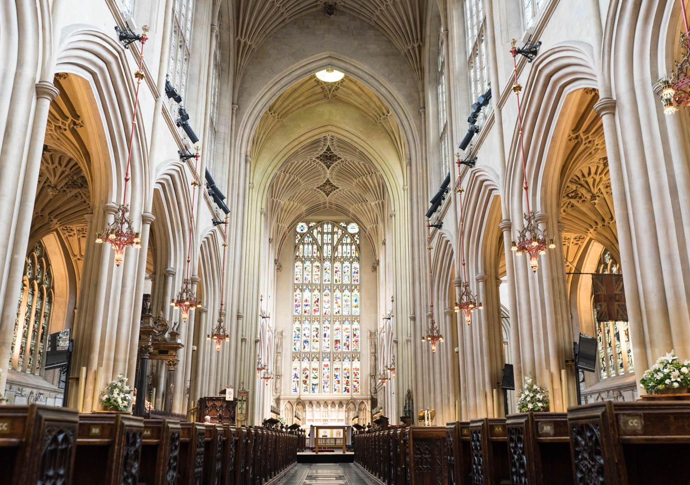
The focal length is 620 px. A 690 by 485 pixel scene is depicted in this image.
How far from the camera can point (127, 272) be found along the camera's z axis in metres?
12.0

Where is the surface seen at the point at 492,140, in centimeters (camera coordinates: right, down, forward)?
(352, -244, 1483)

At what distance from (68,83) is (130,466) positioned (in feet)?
28.6

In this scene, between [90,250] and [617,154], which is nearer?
[617,154]

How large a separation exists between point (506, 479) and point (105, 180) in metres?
9.41

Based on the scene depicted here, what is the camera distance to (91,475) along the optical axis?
4.99 metres

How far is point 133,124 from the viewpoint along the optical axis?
39.9ft

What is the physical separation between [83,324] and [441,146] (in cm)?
1543

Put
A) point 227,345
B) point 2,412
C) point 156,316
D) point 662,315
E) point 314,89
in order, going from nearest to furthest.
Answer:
point 2,412, point 662,315, point 156,316, point 227,345, point 314,89

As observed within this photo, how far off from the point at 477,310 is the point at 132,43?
10664 mm

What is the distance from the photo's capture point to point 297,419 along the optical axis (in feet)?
140

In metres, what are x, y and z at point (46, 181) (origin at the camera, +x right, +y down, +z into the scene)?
(-8.59, -1.75, 17.61)

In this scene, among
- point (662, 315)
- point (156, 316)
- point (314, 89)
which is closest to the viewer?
point (662, 315)

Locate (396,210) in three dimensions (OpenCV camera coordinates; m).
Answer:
(2.57, -1.61, 30.83)

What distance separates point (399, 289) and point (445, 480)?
65.8 feet

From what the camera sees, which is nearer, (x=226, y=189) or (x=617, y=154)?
(x=617, y=154)

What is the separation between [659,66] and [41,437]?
8.24m

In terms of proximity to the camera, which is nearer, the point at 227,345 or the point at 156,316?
the point at 156,316

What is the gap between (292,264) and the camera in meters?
46.7

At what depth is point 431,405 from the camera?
74.1ft

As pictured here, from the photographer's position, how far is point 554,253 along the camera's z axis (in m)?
12.3

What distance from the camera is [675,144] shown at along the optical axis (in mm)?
7675

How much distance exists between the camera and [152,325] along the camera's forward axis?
539 inches
